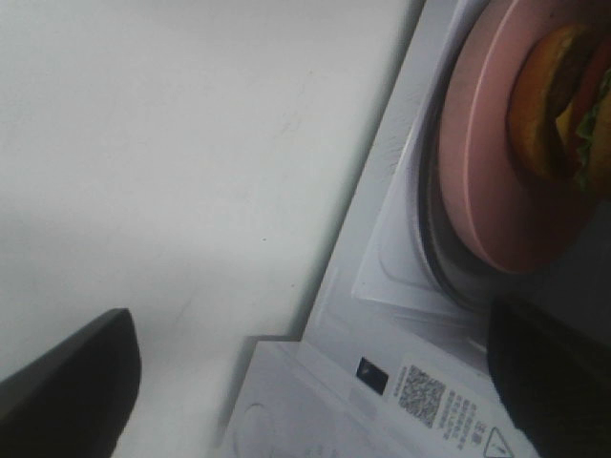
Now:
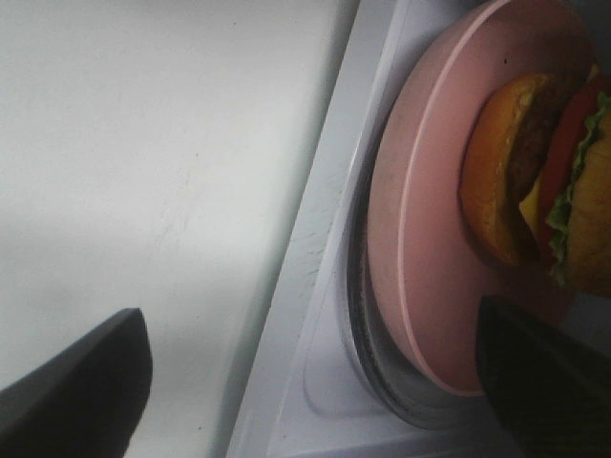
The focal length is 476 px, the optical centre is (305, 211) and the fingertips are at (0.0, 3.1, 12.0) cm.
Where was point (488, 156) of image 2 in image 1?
[533, 85]
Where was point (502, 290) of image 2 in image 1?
[532, 207]
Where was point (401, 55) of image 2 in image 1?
[470, 6]
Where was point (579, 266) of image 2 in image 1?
[598, 169]
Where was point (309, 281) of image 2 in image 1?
[390, 171]
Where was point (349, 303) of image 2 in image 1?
[418, 193]
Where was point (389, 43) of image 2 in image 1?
out of view
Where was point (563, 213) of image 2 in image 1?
[590, 125]
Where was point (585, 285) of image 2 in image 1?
[601, 185]
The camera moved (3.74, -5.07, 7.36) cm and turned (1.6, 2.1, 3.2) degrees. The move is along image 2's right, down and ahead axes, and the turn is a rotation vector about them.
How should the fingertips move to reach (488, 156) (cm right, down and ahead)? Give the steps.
Same point in image 1: (533, 85)
Lens distortion: small
With the camera's turn undone = (533, 85) rotated by (-1.6, -2.1, -3.2) degrees = (504, 89)
Parallax in y = 89 - 156 = -67 px
Pixels from centre = 89 - 211 = -122 px
Depth = (focal length · move down - pixels from centre · move ahead) / parallax = (476 · (-5.07) - (-122) · 7.36) / (-67) = (-2413.32 - (-897.92)) / (-67) = -1515.4 / (-67) = 22.6 cm
Right of the camera ≈ 8.5 cm
Down from the camera ≈ -2.6 cm
From the fingertips = (right, down, depth) - fingertips = (8.5, -2.6, 22.6) - (0.0, 3.1, 12.0) = (8.5, -5.7, 10.6) cm
Would closing now pinch that exact spot? no
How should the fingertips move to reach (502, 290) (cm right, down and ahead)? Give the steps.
Same point in image 1: (532, 207)
Lens distortion: small
With the camera's turn undone = (532, 207) rotated by (-1.6, -2.1, -3.2) degrees = (511, 208)
Parallax in y = 208 - 290 = -82 px
Pixels from centre = 208 - 211 = -3 px
Depth = (focal length · move down - pixels from centre · move ahead) / parallax = (476 · (-5.07) - (-3) · 7.36) / (-82) = (-2413.32 - (-22.08)) / (-82) = -2391.24 / (-82) = 29.2 cm
Right of the camera = (x - centre x) · depth / focal length = (502 - 305) · 29.2 / 476 = 12.1 cm
Down from the camera = (y - centre y) · depth / focal length = (290 - 211) · 29.2 / 476 = 4.8 cm
From the fingertips = (right, down, depth) - fingertips = (12.1, 4.8, 29.2) - (0.0, 3.1, 12.0) = (12.1, 1.7, 17.2) cm
Would closing now pinch that exact spot? no
